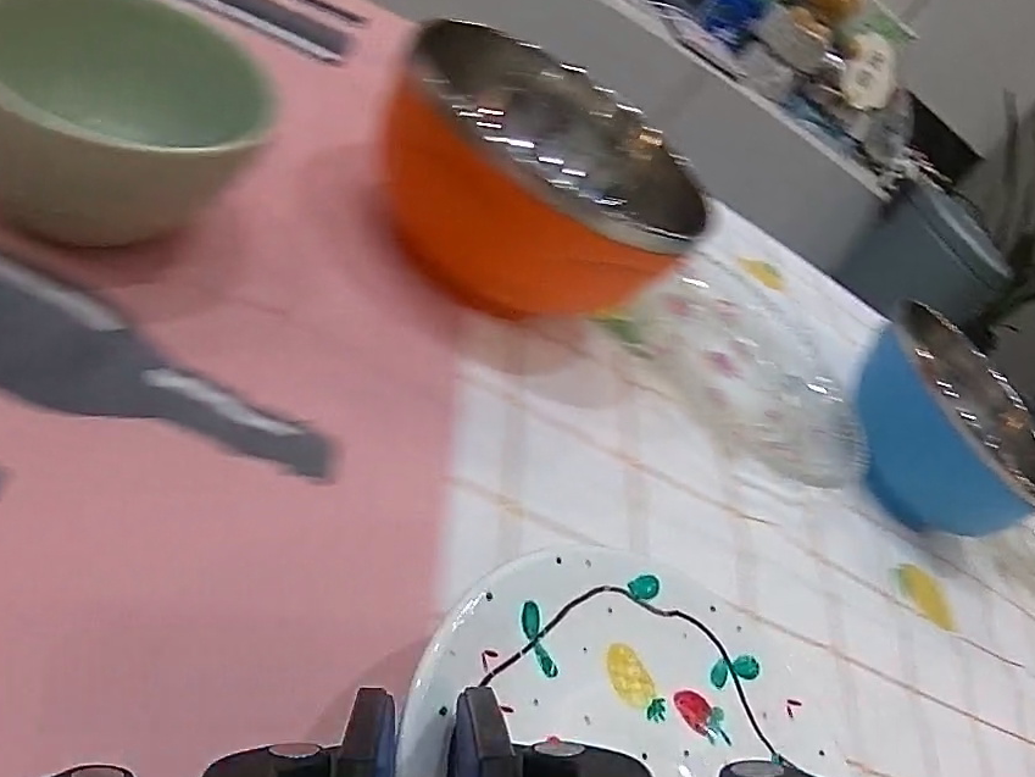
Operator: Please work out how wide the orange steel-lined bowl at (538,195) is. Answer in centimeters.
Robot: 10.6 cm.
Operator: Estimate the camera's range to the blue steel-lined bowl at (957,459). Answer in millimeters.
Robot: 361 mm.
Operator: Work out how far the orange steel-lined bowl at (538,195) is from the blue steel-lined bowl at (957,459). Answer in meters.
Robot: 0.237 m.
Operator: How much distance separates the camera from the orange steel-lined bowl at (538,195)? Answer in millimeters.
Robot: 264 mm.
